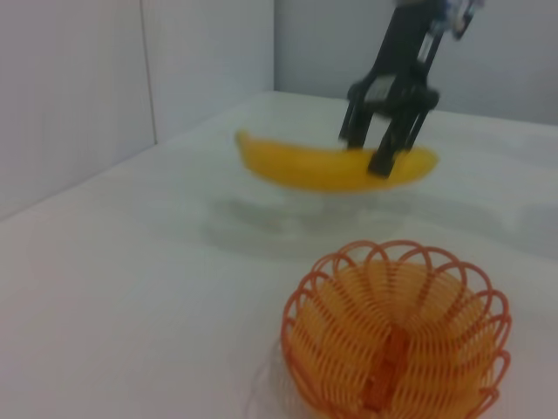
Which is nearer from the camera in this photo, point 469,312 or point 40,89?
point 469,312

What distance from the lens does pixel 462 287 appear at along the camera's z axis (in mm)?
374

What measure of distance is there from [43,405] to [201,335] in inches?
4.14

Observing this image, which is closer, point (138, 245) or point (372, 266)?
point (372, 266)

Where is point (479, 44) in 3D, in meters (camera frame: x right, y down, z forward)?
(0.313, -0.253, 0.813)

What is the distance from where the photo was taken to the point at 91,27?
1.825ft

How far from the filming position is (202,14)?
2.396 feet

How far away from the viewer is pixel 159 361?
346 mm

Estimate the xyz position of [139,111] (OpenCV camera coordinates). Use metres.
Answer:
(-0.165, -0.124, 0.658)

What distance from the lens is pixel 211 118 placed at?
816mm

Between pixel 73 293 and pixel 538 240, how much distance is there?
404mm

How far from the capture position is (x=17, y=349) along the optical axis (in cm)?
35.6

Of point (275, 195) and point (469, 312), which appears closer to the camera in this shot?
point (469, 312)

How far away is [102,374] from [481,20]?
28.82 inches

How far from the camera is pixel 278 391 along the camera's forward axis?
0.324 metres

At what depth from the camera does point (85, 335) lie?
1.209 feet

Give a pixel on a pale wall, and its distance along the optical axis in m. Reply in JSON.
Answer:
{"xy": [79, 78], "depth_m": 0.559}

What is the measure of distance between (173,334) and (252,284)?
0.080 metres
